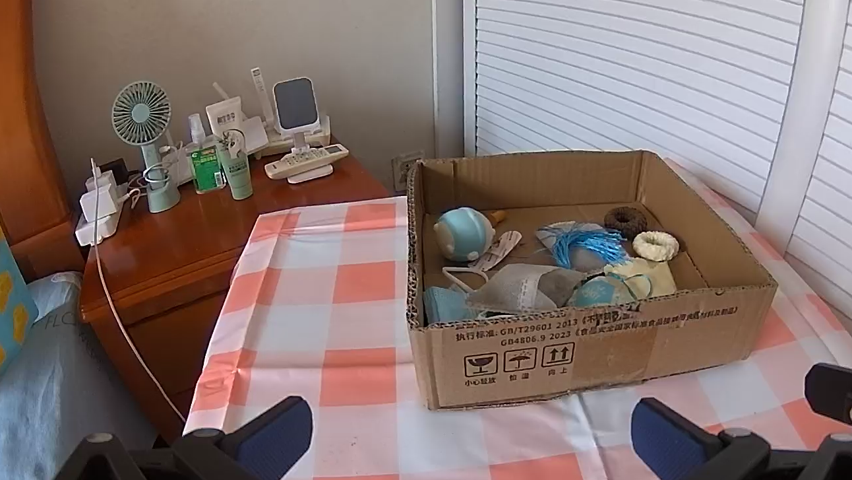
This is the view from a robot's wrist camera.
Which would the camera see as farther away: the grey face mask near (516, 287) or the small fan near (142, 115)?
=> small fan
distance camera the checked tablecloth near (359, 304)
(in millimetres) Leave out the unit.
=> 413
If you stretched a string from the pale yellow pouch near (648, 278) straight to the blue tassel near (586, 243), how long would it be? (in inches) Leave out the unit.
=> 2.4
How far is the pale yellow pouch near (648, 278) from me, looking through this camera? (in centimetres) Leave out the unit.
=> 38.0
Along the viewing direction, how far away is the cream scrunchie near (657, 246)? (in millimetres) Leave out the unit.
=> 412
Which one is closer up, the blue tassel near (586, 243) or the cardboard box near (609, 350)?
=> cardboard box
